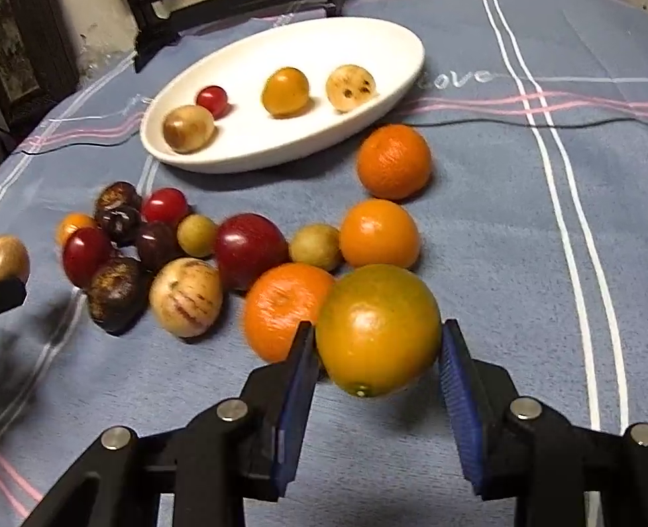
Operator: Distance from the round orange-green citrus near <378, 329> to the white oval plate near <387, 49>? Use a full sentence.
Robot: A string stretched from the white oval plate near <387, 49> to the round orange-green citrus near <378, 329> would measure 31.9 cm.
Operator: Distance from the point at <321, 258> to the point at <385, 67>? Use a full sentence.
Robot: A string stretched from the point at <385, 67> to the point at <321, 258> would measure 21.9 cm.
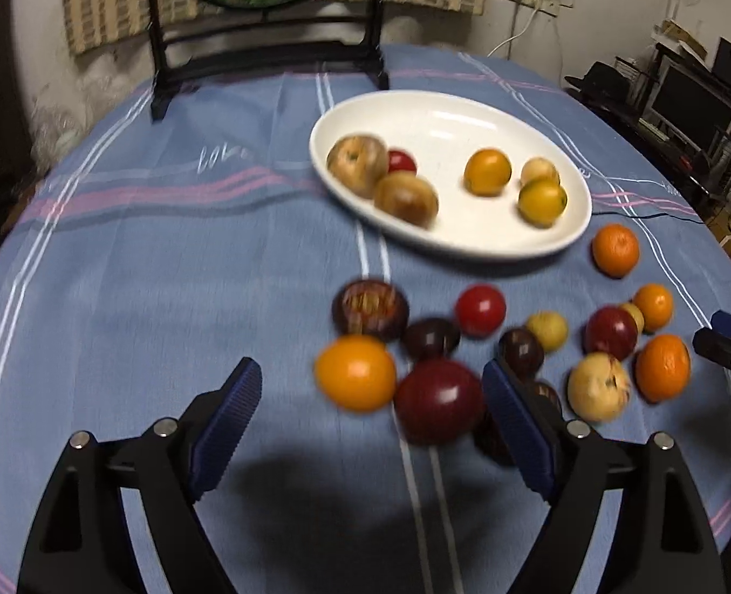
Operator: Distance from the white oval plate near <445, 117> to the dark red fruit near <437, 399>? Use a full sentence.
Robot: A string stretched from the dark red fruit near <437, 399> to the white oval plate near <445, 117> would measure 31.7 cm.
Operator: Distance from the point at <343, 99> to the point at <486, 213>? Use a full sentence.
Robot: A string stretched from the point at <486, 213> to the point at <343, 99> would measure 27.1 cm.
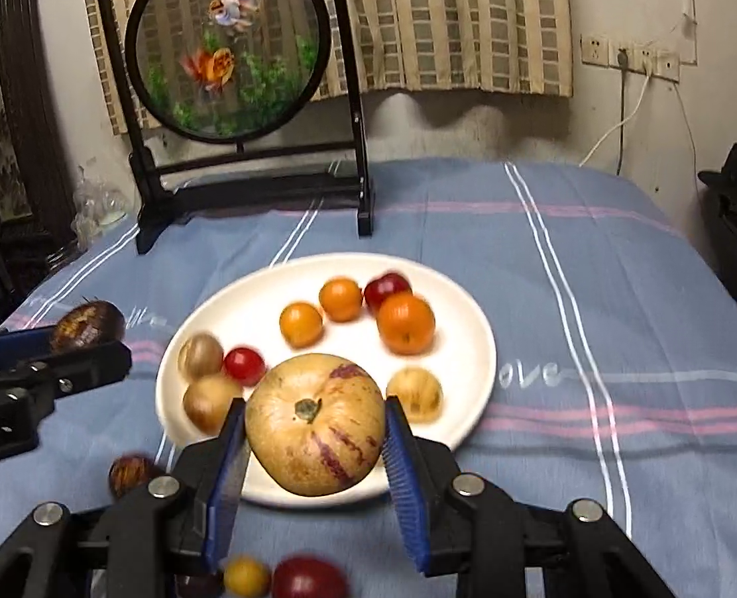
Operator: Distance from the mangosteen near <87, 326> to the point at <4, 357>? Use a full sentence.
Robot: A string stretched from the point at <4, 357> to the mangosteen near <87, 326> would measure 5.2 cm.
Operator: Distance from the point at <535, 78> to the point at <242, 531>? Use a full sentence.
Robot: A string stretched from the point at <242, 531> to the point at <535, 78> would measure 107.0 cm.
